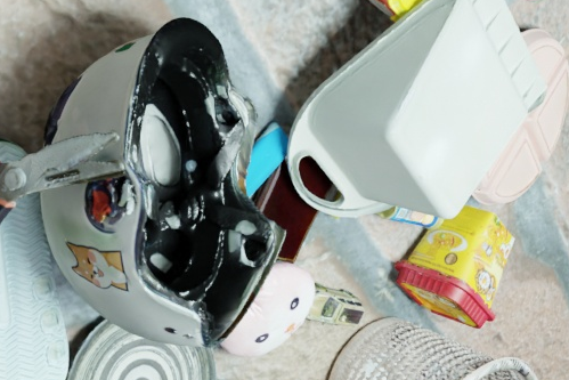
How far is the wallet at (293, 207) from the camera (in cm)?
112.0
